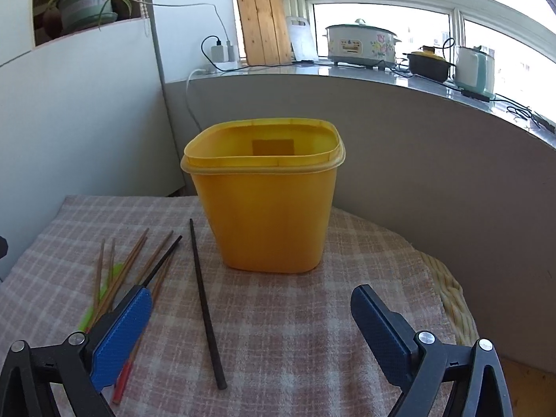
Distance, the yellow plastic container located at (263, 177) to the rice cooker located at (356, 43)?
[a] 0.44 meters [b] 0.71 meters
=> [b] 0.71 meters
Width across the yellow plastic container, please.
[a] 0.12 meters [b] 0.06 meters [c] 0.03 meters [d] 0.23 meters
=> [a] 0.12 meters
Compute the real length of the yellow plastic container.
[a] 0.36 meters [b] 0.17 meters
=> [b] 0.17 meters
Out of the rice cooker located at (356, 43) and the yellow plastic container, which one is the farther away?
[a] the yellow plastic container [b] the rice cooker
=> [b] the rice cooker
